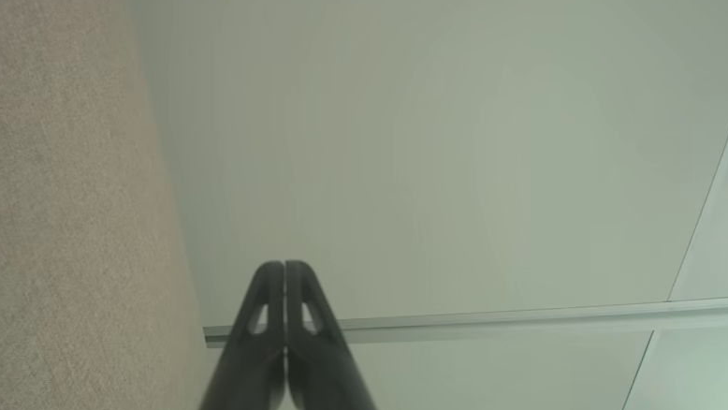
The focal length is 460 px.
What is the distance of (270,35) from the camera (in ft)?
2.274

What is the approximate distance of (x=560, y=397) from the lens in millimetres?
1082

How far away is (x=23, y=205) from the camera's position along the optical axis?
0.650ft

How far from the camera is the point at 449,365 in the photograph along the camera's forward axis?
102.2 centimetres

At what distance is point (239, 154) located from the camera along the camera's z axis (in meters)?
0.766

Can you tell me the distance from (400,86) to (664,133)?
17.20 inches

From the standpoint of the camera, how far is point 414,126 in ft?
2.601

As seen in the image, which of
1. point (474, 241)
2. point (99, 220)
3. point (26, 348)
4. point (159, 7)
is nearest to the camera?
point (26, 348)

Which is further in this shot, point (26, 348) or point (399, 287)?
point (399, 287)

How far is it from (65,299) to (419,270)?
0.756 metres

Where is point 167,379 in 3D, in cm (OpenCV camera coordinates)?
(-16.8, 15.1, 36.6)

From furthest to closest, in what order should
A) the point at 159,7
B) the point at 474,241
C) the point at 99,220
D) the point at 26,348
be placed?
1. the point at 474,241
2. the point at 159,7
3. the point at 99,220
4. the point at 26,348

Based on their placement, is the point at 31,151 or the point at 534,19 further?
the point at 534,19

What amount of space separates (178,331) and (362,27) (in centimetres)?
51.7

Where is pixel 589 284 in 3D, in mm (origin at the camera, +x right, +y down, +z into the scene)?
(435, 157, 952)

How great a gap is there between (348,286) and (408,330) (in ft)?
0.550

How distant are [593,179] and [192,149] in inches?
27.02

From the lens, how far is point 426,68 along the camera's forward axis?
2.468 feet

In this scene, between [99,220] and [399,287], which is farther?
[399,287]

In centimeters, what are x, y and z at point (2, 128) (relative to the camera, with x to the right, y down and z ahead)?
(-16.4, -3.6, 18.8)

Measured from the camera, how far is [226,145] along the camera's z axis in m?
0.755

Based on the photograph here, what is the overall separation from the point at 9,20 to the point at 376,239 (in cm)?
72.5

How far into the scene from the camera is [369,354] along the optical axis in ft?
3.253
